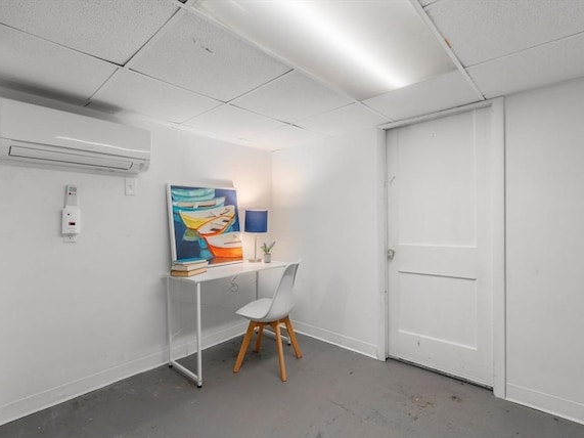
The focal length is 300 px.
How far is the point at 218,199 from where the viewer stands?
316 centimetres

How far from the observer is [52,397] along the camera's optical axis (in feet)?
6.97

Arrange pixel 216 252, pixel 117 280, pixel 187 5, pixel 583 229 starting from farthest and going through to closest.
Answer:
1. pixel 216 252
2. pixel 117 280
3. pixel 583 229
4. pixel 187 5

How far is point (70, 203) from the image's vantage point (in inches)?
86.8

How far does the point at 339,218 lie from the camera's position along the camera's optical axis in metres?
3.18

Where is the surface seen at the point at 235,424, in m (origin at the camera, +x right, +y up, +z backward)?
(-0.37, -1.34, -1.95)

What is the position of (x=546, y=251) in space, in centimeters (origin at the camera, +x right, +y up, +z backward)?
(174, -22, -206)

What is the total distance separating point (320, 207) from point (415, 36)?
2.02m

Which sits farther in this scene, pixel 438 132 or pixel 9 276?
pixel 438 132

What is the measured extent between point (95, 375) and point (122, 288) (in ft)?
2.21

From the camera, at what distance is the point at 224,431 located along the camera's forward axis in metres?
1.89

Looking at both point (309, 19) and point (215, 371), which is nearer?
point (309, 19)

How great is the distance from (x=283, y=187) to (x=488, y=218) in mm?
2146

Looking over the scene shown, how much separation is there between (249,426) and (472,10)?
100 inches

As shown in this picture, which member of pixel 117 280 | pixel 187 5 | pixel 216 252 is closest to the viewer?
pixel 187 5

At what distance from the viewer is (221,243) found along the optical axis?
3161 mm

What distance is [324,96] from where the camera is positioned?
85.4 inches

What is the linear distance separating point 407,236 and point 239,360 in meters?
1.88

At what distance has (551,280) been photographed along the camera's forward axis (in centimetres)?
204

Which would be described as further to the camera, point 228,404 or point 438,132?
point 438,132

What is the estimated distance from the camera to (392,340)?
289 cm

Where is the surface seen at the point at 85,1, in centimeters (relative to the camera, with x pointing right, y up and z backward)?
(-83, 88, -120)

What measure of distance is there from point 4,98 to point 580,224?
3.70 meters
